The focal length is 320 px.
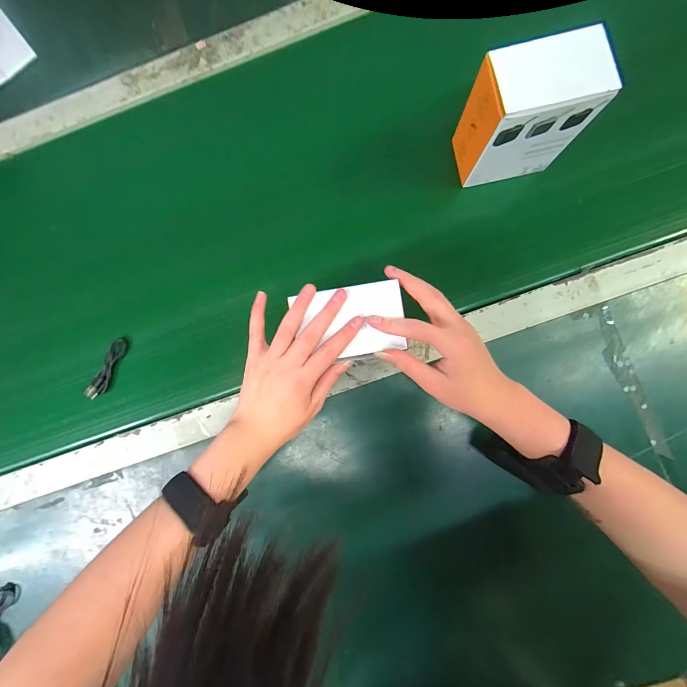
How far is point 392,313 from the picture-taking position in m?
0.274

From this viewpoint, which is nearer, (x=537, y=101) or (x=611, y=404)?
(x=537, y=101)

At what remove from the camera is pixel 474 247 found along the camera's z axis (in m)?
0.374

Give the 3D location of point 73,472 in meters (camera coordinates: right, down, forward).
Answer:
(-0.330, 0.158, 0.386)

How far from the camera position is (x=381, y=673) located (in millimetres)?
392

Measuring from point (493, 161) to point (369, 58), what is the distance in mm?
195

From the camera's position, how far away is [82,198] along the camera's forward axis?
394 mm

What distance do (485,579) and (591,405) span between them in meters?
0.286

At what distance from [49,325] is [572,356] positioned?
64.9 centimetres

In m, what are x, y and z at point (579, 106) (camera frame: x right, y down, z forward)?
(0.205, -0.206, 0.275)

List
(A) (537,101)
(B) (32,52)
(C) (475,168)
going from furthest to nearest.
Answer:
(B) (32,52)
(C) (475,168)
(A) (537,101)

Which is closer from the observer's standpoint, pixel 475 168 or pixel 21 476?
pixel 475 168

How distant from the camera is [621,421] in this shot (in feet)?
1.158

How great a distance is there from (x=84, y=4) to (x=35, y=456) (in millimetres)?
584

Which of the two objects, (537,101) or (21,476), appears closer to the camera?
(537,101)

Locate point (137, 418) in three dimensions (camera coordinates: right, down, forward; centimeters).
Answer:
(-25.6, 9.3, 39.2)

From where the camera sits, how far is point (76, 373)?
406mm

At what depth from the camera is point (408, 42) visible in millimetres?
355

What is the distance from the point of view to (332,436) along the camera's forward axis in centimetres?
37.2

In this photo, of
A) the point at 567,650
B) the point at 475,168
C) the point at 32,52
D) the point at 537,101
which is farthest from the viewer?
the point at 32,52

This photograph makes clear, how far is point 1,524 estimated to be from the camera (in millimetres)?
392

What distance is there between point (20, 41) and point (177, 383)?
1.662 ft

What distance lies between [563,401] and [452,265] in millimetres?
198
